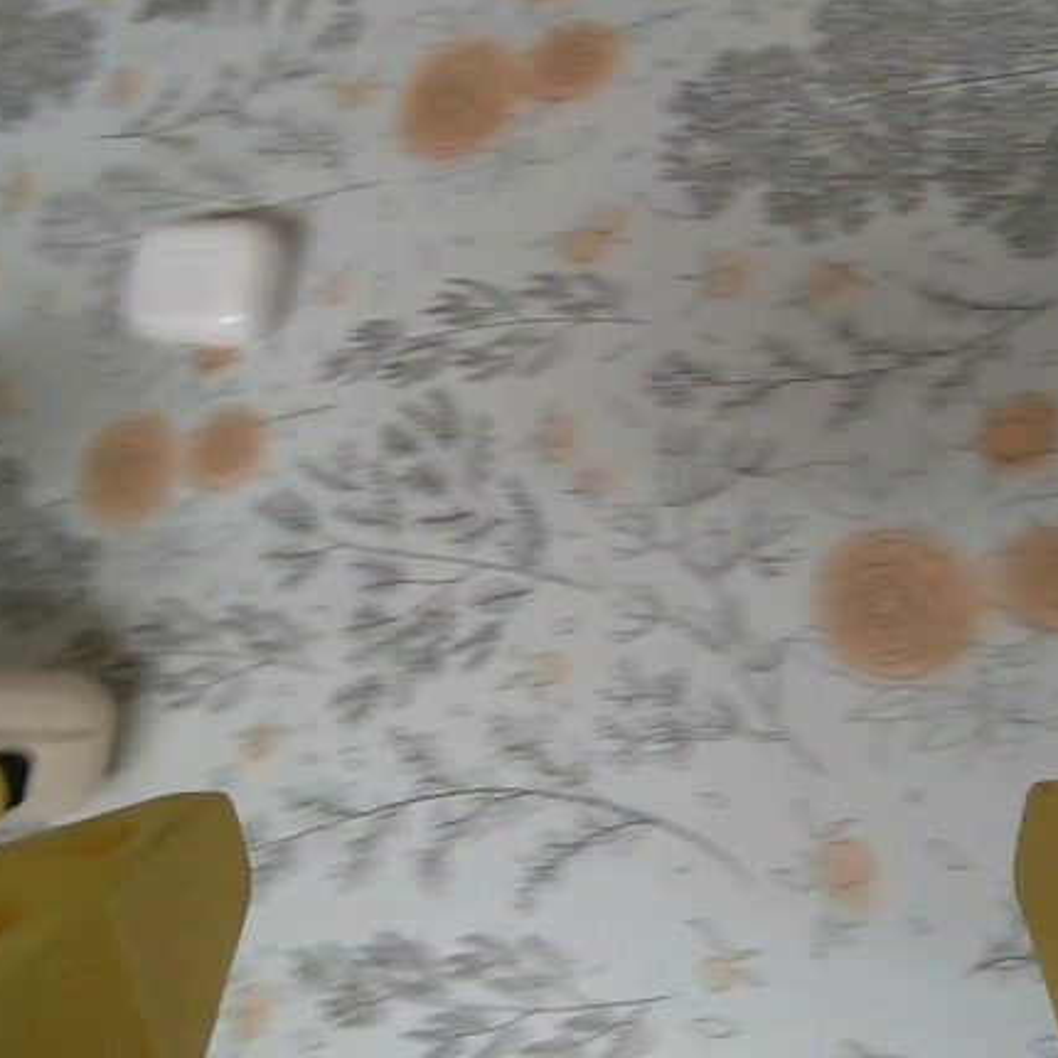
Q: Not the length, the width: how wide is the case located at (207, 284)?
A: 6 centimetres
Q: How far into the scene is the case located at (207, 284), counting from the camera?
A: 32 centimetres
